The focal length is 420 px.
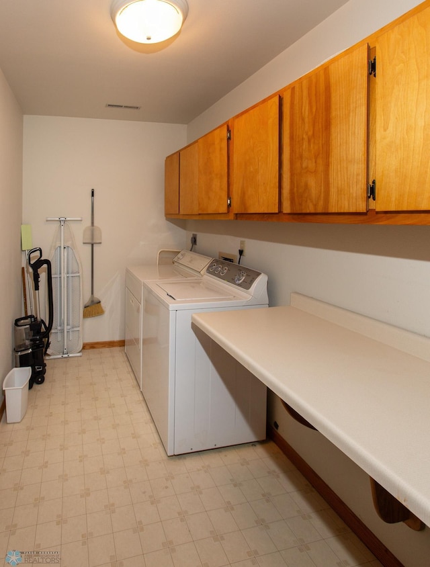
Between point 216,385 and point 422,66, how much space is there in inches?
75.2

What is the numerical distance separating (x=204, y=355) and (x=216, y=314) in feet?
1.17

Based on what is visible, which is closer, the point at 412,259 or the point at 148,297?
the point at 412,259

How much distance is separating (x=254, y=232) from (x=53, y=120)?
2458 mm

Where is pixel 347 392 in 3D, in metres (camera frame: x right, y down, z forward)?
(0.40, 0.33, 1.26)

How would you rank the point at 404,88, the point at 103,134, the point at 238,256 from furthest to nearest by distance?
the point at 103,134
the point at 238,256
the point at 404,88

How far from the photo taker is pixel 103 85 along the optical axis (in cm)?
312

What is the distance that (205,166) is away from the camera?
2.86m

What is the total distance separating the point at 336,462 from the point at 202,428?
2.67 ft

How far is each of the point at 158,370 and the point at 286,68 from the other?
1987mm

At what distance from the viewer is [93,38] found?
2.31 m

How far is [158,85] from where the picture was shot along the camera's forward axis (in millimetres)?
3115

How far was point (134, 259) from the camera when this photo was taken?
4484mm

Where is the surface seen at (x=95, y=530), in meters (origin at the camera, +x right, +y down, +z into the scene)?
(-0.54, 1.11, 1.89)

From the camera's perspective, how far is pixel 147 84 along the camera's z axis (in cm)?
309

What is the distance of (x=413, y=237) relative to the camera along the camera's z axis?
161cm

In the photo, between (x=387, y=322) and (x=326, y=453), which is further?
(x=326, y=453)

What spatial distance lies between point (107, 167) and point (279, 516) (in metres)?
3.54

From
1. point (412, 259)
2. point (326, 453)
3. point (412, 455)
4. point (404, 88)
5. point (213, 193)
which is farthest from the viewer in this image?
point (213, 193)

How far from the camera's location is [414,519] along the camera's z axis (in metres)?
1.46

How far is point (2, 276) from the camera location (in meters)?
3.03

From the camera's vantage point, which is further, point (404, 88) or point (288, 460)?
point (288, 460)

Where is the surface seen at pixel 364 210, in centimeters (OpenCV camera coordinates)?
(50, -25, 141)
